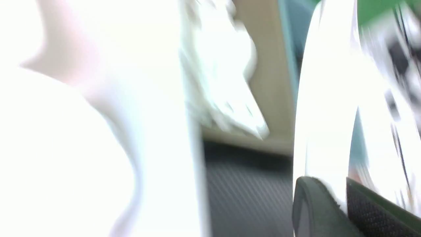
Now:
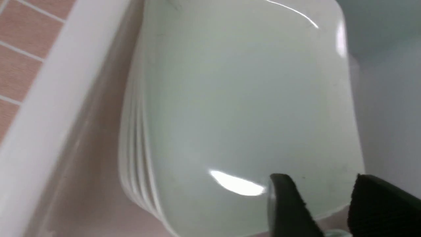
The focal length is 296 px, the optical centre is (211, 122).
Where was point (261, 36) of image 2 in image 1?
out of view
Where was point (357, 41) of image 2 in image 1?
out of view
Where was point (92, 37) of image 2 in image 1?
out of view
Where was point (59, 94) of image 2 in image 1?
out of view
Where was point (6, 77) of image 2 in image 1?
out of view
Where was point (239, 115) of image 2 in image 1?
out of view
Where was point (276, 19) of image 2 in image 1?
out of view
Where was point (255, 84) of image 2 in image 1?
out of view
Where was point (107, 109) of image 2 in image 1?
out of view
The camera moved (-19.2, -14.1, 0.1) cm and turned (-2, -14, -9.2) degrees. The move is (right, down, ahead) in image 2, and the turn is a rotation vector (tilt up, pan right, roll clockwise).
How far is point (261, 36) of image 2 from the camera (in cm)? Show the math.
Same point in image 1: out of view, so can't triangulate
Estimated depth: about 29.5 cm
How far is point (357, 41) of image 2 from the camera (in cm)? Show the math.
Same point in image 1: out of view, so can't triangulate
Estimated depth: about 41.7 cm
